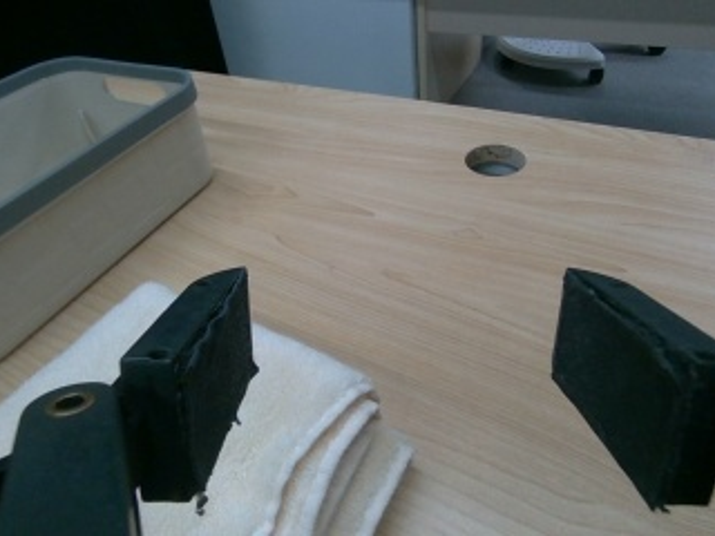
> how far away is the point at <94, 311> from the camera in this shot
Close to 32.7 cm.
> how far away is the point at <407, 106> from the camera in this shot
Close to 49.6 cm.
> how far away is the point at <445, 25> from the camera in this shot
Close to 137.6 cm.
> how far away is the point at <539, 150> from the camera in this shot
Close to 40.7 cm.
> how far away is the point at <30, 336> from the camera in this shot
Close to 31.5 cm.
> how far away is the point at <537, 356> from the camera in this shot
Close to 26.3 cm.
